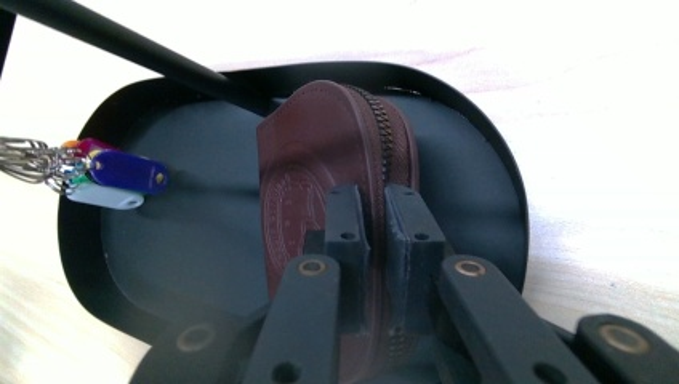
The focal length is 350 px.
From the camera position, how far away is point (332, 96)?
125mm

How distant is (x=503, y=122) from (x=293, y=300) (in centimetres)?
12.9

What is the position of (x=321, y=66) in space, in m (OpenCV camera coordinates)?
(-0.009, -0.060, 0.167)

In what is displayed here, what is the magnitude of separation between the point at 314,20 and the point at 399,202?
15.2cm

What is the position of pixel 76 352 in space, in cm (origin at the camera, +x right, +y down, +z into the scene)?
(-20.1, 12.4, 26.5)

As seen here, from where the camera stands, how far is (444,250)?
78 millimetres

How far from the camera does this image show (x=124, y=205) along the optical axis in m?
0.24

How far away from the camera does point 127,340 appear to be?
0.791 ft

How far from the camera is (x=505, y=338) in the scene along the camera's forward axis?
52 mm

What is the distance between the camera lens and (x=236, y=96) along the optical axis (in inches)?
7.61

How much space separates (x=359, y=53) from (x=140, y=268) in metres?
0.21

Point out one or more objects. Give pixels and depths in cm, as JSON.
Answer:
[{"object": "pouch", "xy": [337, 160], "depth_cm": 12.6}]

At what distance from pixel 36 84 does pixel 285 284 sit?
1.413ft

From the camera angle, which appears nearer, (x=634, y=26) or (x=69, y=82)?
(x=634, y=26)

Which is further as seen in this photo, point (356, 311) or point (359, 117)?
point (359, 117)

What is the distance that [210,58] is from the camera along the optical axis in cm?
23.9

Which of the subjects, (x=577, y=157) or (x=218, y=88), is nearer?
(x=577, y=157)

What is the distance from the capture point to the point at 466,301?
6.1 centimetres
